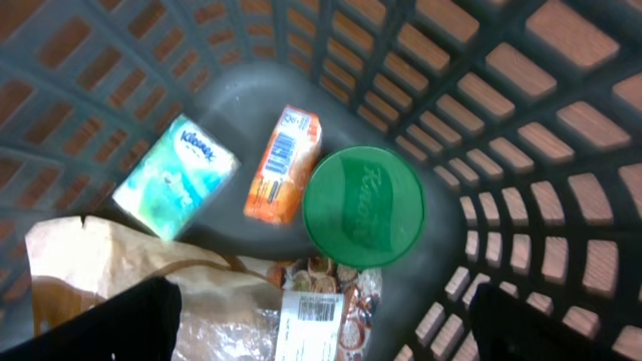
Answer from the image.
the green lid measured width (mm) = 63
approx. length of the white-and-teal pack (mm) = 74
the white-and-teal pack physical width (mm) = 50
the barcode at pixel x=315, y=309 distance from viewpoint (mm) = 208
